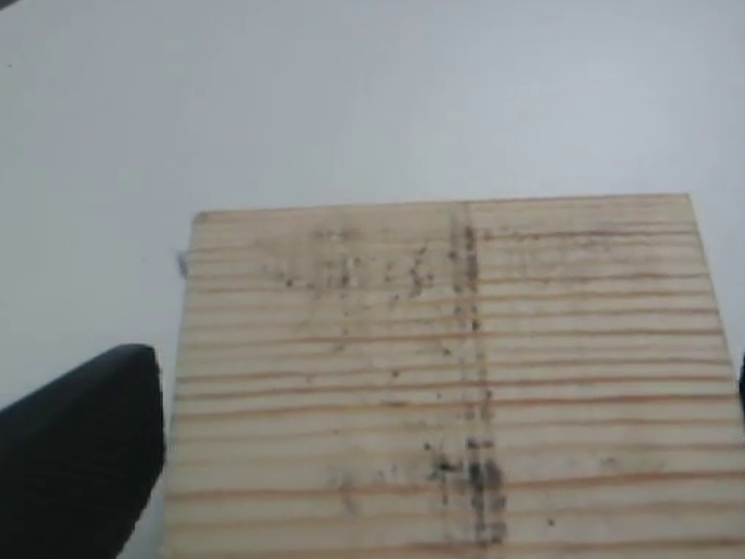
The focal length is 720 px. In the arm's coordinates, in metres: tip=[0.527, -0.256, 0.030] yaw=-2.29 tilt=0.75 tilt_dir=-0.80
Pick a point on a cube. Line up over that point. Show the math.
Cube: at (446, 396)
Spot straight below the gripper: (453, 422)
Gap right in the picture ≈ -0.003 m
Gap up in the picture ≈ 0.000 m
Picture right, in the arm's axes = (cos(yaw), sin(yaw)) = (cos(-2.29), sin(-2.29)) = (-0.659, -0.752)
Picture up, in the arm's axes = (-sin(yaw), cos(yaw)) = (0.752, -0.659)
Move = gap right * picture right + gap up * picture up = -0.003 * (-0.659, -0.752) + 0.000 * (0.752, -0.659) = (0.002, 0.002) m
Goal = tip + move = (0.527, -0.256) + (0.002, 0.002) = (0.529, -0.254) m
Distance to move = sqrt(0.002^2 + 0.002^2) = 0.003 m
Lined up already (within 0.02 m)? 0.003 < 0.02, so yes
